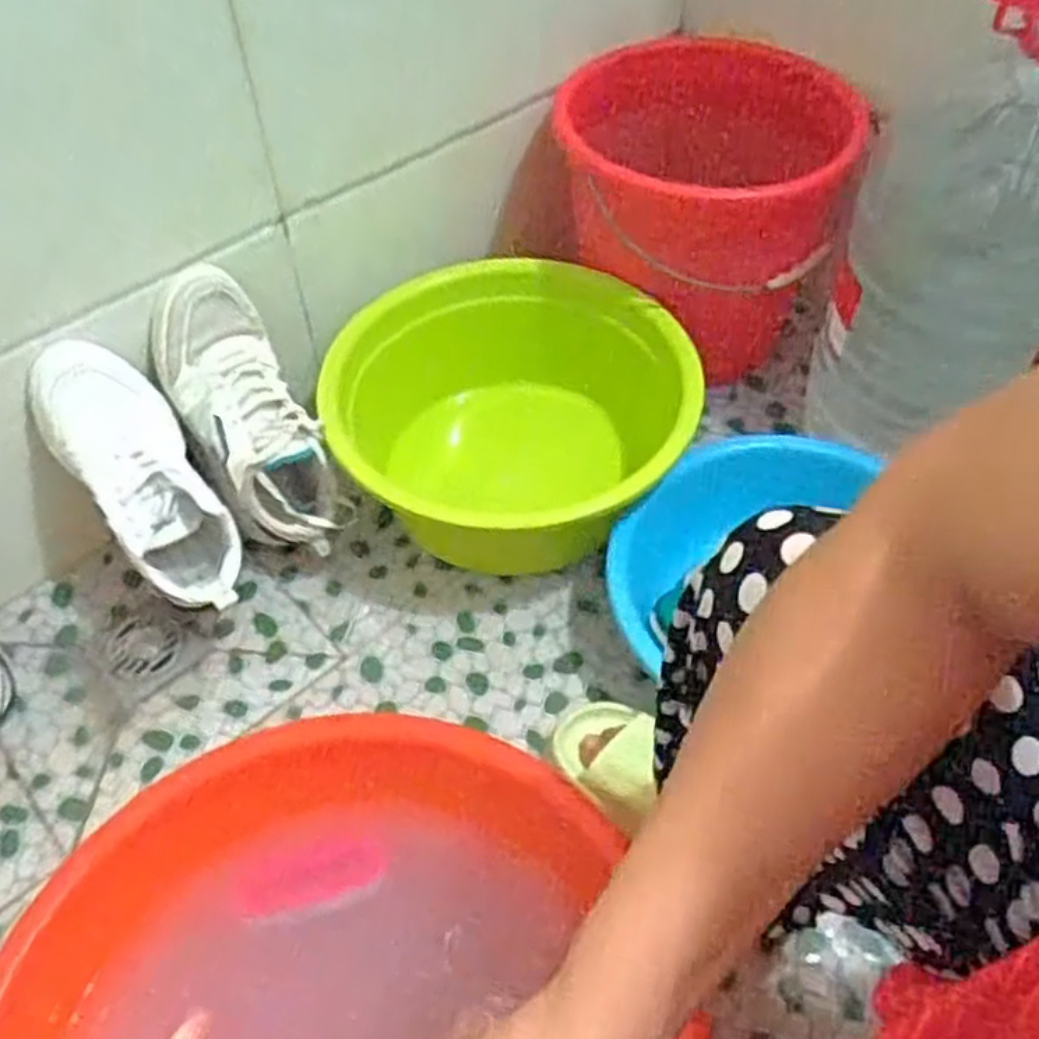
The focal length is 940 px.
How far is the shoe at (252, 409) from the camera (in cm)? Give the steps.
Opposite edges: (171, 277), (319, 555)
True size across the view ~ 31.6 cm
Apparent size = sqrt((319 - 171)**2 + (555 - 277)**2) = 315 px
Depth = focal length * true size / apparent size = 940 * 31.6 / 315 = 94.3 cm
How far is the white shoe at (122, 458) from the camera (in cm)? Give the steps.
Opposite edges: (49, 344), (237, 600)
True size across the view ~ 30.6 cm
Apparent size = sqrt((237 - 49)**2 + (600 - 344)**2) = 318 px
Depth = focal length * true size / apparent size = 940 * 30.6 / 318 = 90.5 cm
